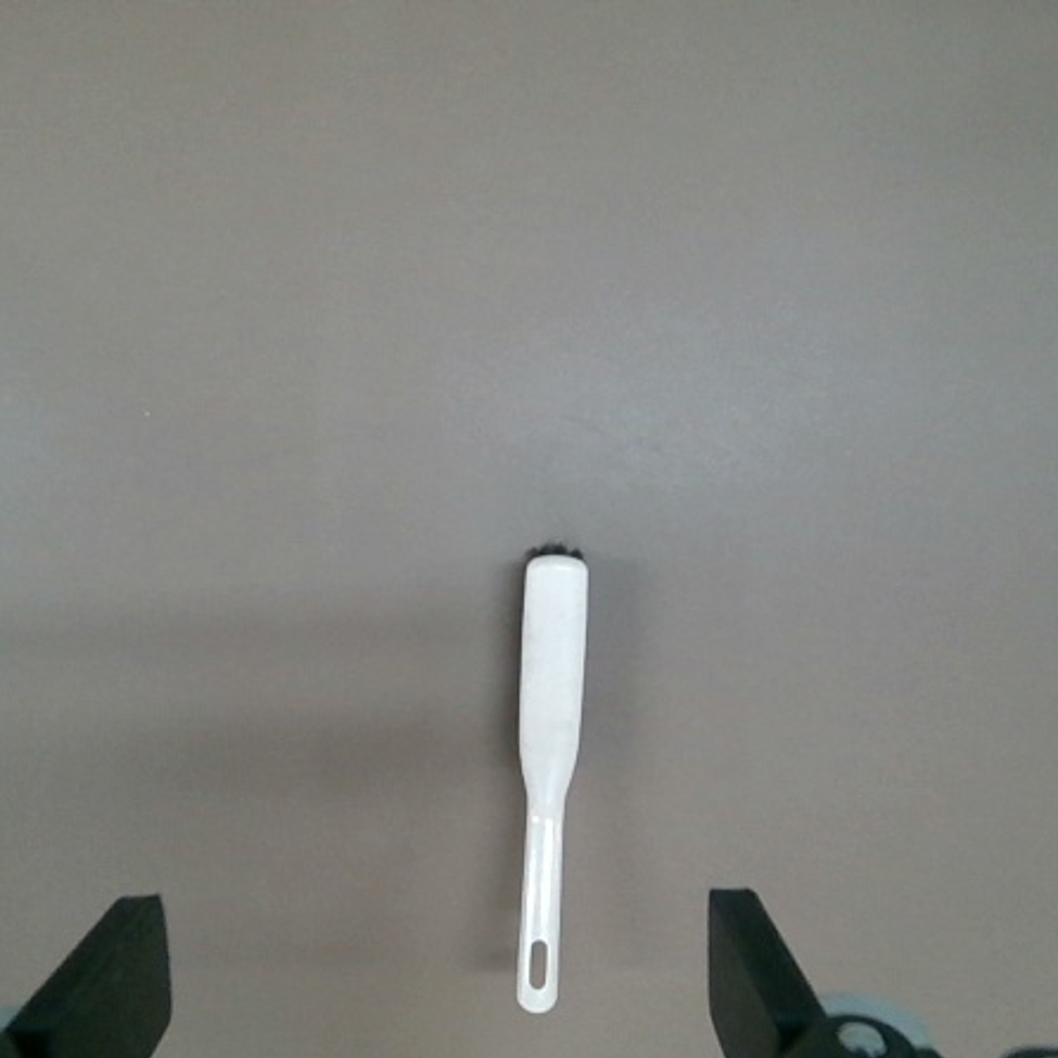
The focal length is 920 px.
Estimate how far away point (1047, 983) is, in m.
0.626
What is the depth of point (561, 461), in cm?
59.9
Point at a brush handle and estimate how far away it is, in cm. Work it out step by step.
Position in the image: (544, 829)
Edges: (536, 1011), (544, 815)
Span in pixels = sqrt((544 - 536)^2 + (1011 - 815)^2) = 196 px
Real span: about 11.6 cm
Distance = focal length * real span / span in pixels = 920 * 11.6 / 196 = 54.4 cm
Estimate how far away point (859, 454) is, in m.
0.595
